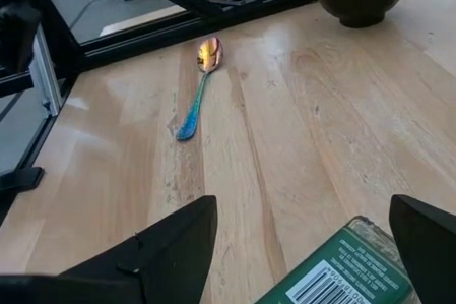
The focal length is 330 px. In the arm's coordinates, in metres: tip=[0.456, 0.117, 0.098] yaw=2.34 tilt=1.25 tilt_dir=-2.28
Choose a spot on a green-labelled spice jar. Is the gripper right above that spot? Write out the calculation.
Green-labelled spice jar: pixel (335, 287)
Spot straight below the gripper: (326, 282)
Gap right in the picture ~ 0.004 m
Gap up in the picture ~ -0.002 m
Picture right, in the arm's axes = (cos(yaw), sin(yaw)) = (cos(2.34), sin(2.34)) = (-0.696, 0.718)
Picture up, in the arm's axes = (-sin(yaw), cos(yaw)) = (-0.718, -0.696)
Move = gap right * picture right + gap up * picture up = 0.004 * (-0.696, 0.718) + (-0.002) * (-0.718, -0.696) = (-0.001, 0.004) m
Target = tip + move = (0.456, 0.117) + (-0.001, 0.004) = (0.455, 0.121) m
Length of the move = sqrt((-0.001)**2 + 0.004**2) = 0.004 m
Lined up (within 0.02 m)? 0.004 < 0.02, so yes
